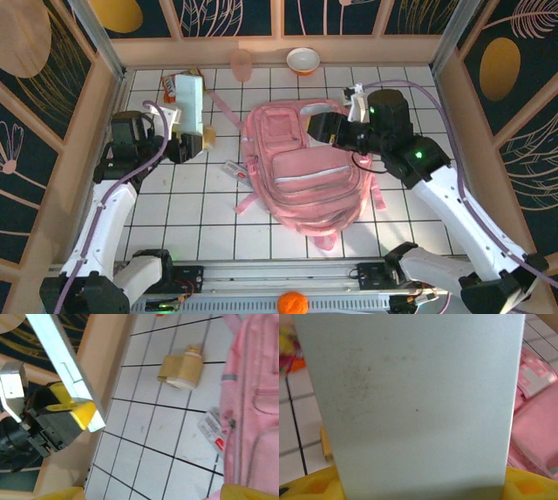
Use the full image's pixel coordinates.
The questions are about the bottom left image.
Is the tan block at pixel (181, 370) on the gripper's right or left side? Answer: Right
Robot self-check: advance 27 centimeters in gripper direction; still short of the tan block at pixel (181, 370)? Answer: Yes
